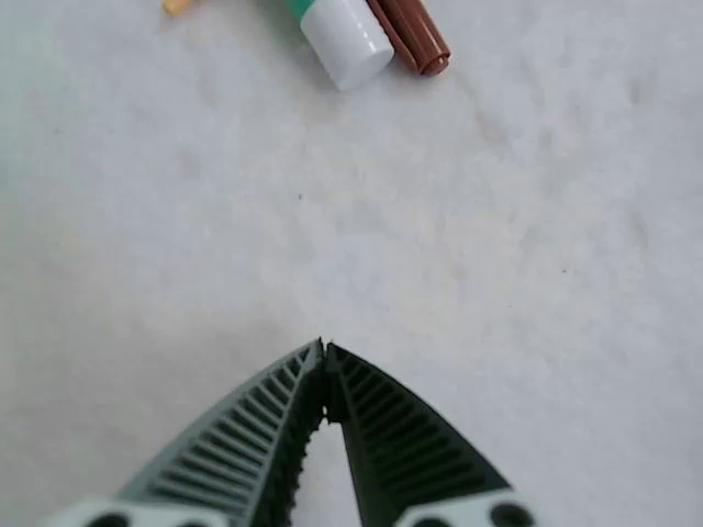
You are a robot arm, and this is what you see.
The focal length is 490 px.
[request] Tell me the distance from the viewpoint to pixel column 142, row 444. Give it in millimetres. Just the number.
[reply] 137
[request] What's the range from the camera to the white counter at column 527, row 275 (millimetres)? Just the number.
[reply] 144
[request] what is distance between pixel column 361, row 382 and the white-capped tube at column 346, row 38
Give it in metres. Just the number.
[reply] 0.09
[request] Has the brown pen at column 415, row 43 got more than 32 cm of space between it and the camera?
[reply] no
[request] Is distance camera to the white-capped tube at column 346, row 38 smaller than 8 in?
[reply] yes
